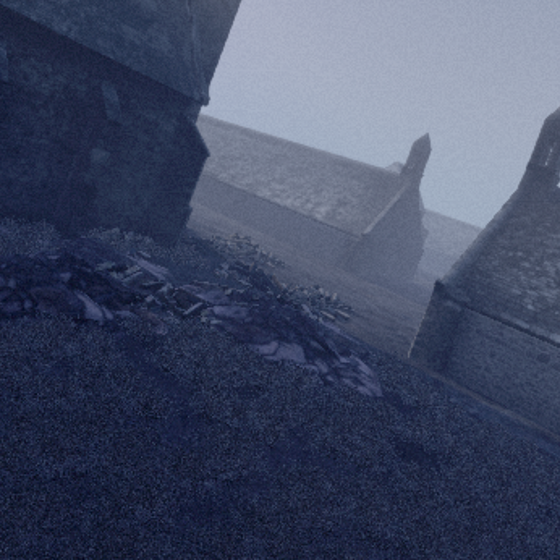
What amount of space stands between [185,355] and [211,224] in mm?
27373

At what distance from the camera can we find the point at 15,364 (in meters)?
9.02

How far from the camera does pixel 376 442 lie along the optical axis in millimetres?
11675

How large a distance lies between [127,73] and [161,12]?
4.08 m

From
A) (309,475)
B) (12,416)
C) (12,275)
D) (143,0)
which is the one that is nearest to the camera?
(12,416)

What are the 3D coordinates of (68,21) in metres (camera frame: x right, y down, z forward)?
(-7.26, -8.88, 16.41)

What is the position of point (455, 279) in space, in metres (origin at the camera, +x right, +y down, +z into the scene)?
(7.04, -0.24, 21.12)

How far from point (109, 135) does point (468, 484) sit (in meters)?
15.5

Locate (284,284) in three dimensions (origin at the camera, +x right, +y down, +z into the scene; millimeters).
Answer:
(180, -63, 26030)

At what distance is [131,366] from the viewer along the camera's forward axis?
1142 cm

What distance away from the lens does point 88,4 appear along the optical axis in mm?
17466

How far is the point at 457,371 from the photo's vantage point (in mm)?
20778

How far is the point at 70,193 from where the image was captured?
61.8 ft

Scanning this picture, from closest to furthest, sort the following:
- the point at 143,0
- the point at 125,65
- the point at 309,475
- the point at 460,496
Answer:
the point at 309,475 → the point at 460,496 → the point at 125,65 → the point at 143,0

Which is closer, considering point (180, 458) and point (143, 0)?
point (180, 458)

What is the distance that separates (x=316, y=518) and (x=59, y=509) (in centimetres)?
378

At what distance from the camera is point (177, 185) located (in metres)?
22.6

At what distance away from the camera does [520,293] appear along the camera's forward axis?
20.4 metres

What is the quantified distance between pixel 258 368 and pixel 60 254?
21.9 feet

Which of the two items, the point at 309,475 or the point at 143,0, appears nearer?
the point at 309,475

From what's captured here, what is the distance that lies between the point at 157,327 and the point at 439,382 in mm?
10711

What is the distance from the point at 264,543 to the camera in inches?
299

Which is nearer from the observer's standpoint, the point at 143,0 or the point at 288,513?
the point at 288,513
